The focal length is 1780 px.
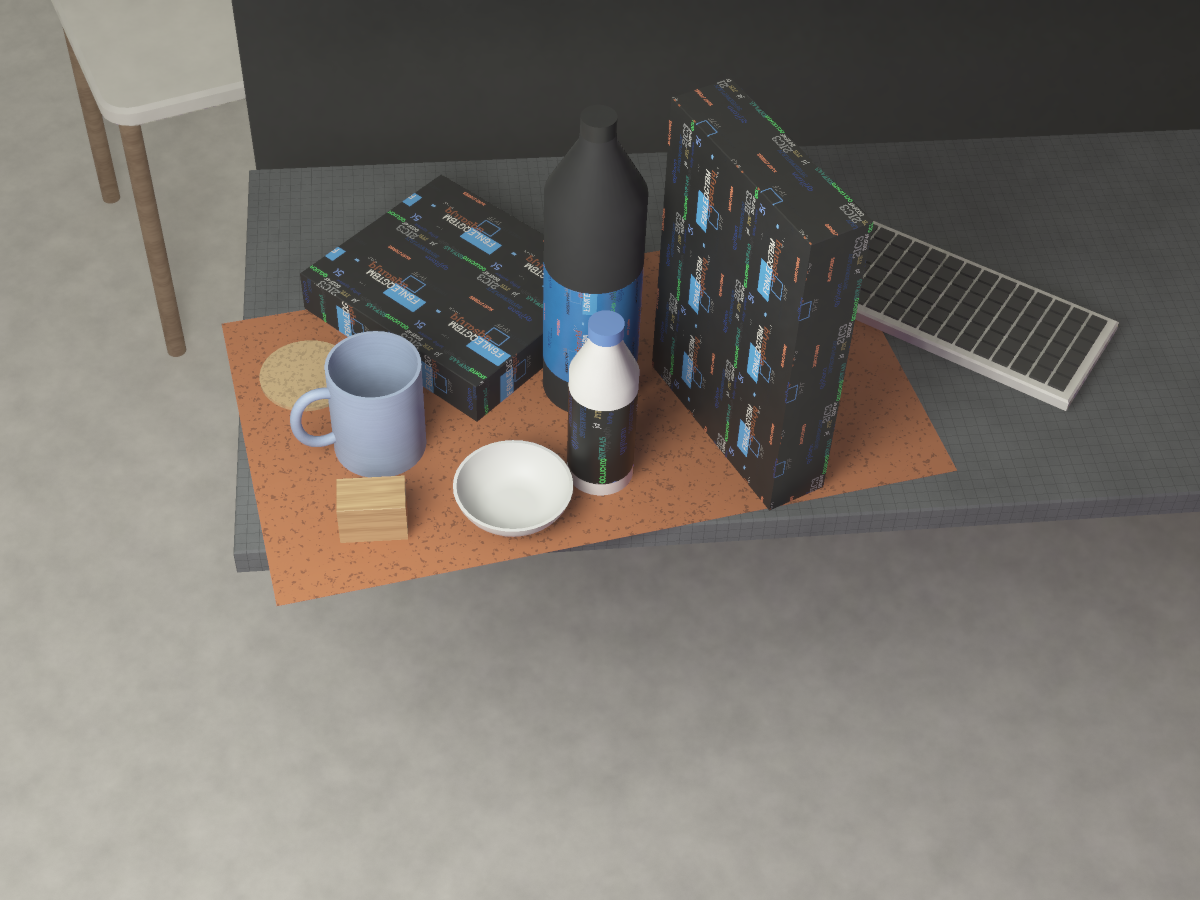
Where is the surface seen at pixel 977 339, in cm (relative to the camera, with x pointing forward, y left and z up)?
(170.6, -36.2, 10.6)

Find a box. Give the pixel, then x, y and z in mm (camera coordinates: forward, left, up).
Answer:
(443, 292), at (1679, 148, 149)

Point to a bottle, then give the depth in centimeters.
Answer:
(602, 408), 149.6 centimeters

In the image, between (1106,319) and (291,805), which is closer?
(1106,319)

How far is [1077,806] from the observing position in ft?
7.218

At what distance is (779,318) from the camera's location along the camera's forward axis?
1.427 metres

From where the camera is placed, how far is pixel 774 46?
2.000 meters

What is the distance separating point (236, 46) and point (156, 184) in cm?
56.9

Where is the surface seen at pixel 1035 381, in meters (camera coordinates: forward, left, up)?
(1.671, -0.409, 0.064)

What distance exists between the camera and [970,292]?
5.727 ft

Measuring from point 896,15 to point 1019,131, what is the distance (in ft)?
0.810

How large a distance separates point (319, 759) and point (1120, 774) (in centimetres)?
100.2

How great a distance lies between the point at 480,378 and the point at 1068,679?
108.1 cm

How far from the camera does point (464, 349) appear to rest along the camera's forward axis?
163.0 cm

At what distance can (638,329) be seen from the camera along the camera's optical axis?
5.264 feet

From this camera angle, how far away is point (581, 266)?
1.506m

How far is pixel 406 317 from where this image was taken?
5.432ft

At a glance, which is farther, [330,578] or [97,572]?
[97,572]

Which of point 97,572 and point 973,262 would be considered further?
point 97,572
